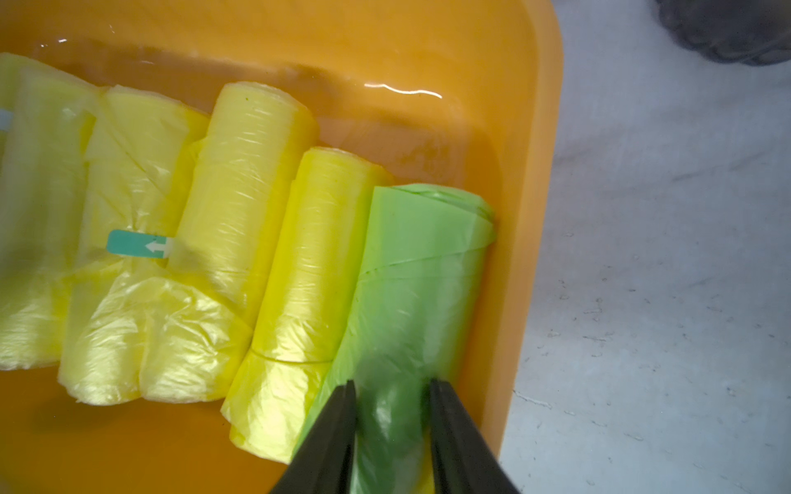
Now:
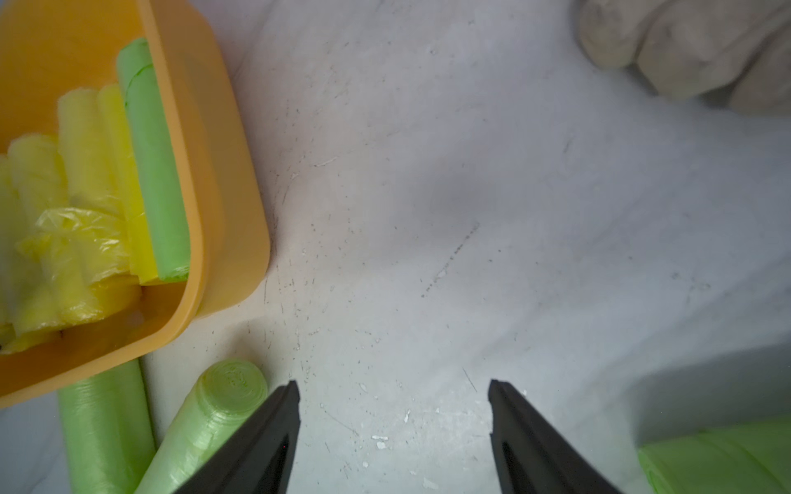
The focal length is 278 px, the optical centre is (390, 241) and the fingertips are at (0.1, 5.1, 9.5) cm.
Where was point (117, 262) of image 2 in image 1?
[210, 385]
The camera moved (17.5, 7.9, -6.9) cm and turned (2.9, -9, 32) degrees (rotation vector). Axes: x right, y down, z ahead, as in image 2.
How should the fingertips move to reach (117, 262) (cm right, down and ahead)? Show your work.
Same point in image 1: (210, 385)
Lens distortion: small
With the camera's turn undone = (210, 385) rotated by (-2.9, 9, -32) degrees = (361, 454)
Disparity in x = 361 - 117 = 244 px
Pixels from centre = 361 - 390 = -29 px
Depth = (focal length × move right - pixels from centre × move ahead) / disparity = (278 × 17.5 - (-29) × (-6.9)) / 244 = (4865 - 200.1) / 244 = 4664.9 / 244 = 19.1 cm
Right of the camera = (x - centre x) × depth / focal length = (117 - 390) × 19.1 / 278 = -18.8 cm
Down from the camera = (y - centre y) × depth / focal length = (262 - 241) × 19.1 / 278 = 1.4 cm
From the fingertips = (right, down, depth) - fingertips = (-18.8, 1.4, 19.1) - (0.1, 5.1, 9.5) = (-18.9, -3.7, 9.6) cm
Between the fingers? no
